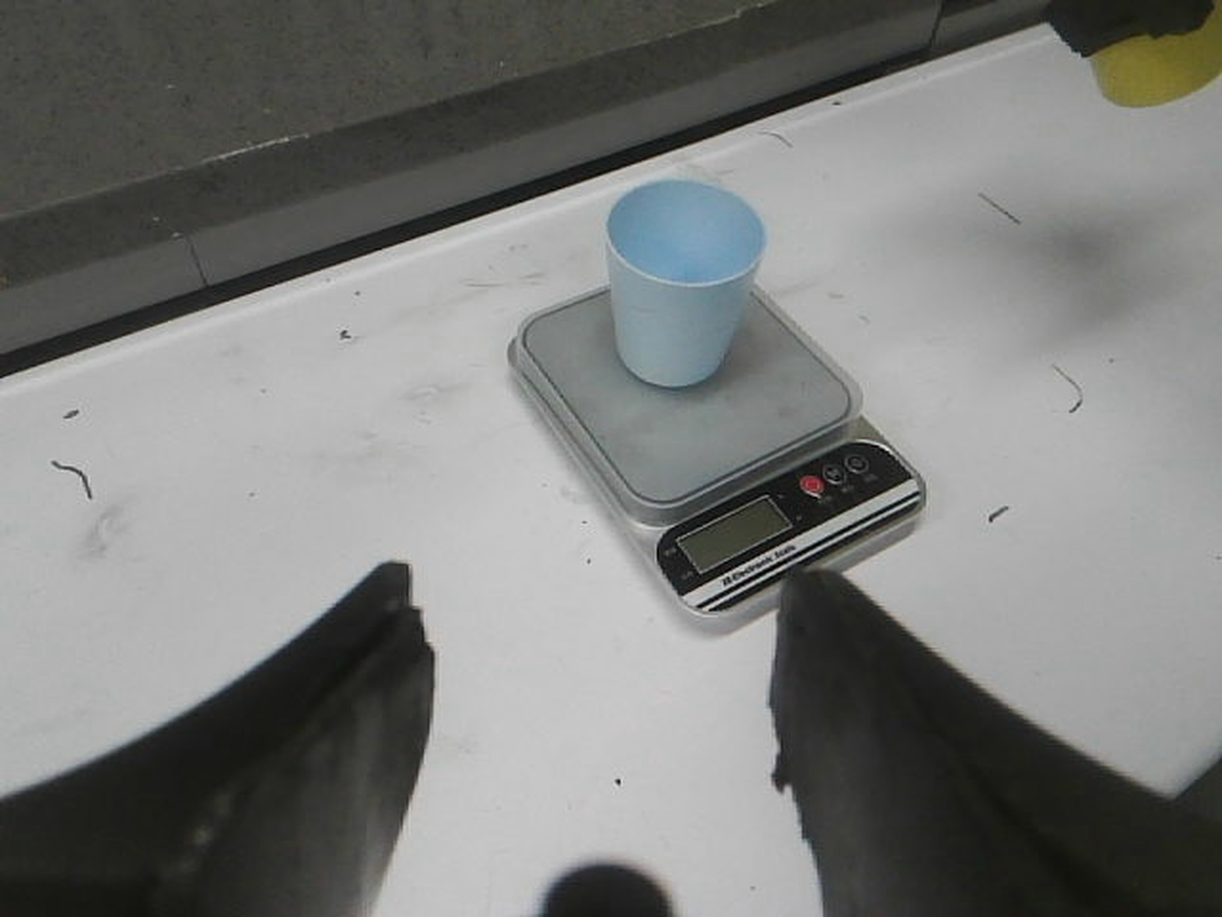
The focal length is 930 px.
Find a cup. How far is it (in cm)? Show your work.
Location: (684, 239)
Edges: (686, 180), (686, 384)
Size in the image = 384 - 180 = 204 px
True size: about 10.0 cm
Depth = focal length * true size / size in the image = 930 * 10.0 / 204 = 45.6 cm
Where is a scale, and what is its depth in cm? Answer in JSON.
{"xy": [749, 476], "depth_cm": 45.4}
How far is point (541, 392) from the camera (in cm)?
48.6
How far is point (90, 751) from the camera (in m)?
0.390
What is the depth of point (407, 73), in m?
0.556
